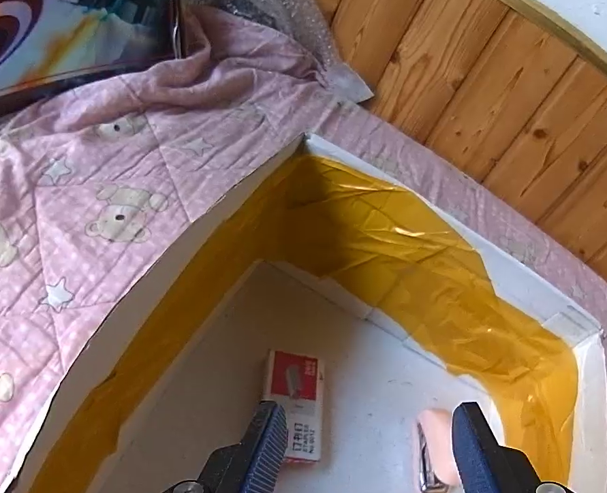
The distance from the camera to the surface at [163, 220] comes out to 320 mm.
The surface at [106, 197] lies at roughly 318 mm from the camera.
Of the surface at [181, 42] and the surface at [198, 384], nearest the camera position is the surface at [198, 384].
